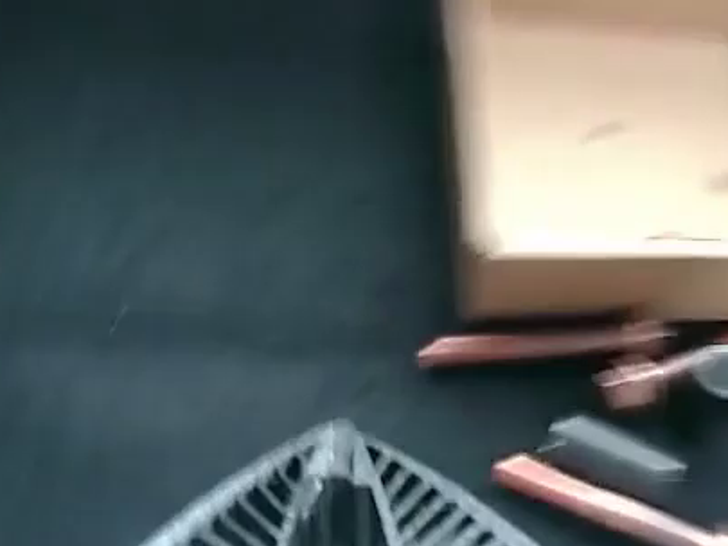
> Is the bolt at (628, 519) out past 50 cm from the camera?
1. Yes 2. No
2. No
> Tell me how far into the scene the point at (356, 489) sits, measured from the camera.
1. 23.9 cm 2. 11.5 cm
2. 11.5 cm
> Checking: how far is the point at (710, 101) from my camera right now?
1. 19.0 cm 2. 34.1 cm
2. 34.1 cm
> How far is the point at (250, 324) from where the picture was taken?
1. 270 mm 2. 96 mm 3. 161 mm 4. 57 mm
1. 270 mm
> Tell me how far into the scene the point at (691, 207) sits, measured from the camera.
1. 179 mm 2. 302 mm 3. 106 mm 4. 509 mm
2. 302 mm
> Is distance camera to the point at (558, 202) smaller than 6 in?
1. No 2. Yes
1. No
